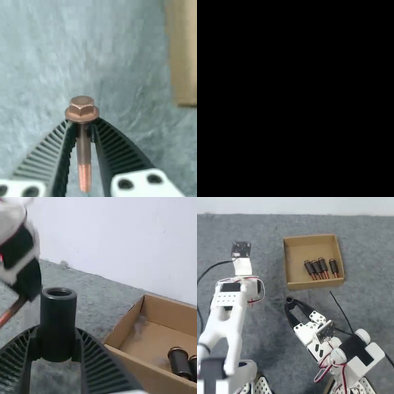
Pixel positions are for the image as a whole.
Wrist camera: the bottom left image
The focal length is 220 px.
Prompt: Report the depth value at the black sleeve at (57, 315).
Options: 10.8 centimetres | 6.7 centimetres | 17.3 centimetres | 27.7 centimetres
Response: 10.8 centimetres

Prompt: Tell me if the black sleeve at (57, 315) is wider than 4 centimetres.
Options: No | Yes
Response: No

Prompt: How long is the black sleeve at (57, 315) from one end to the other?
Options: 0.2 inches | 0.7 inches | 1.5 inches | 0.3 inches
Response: 1.5 inches

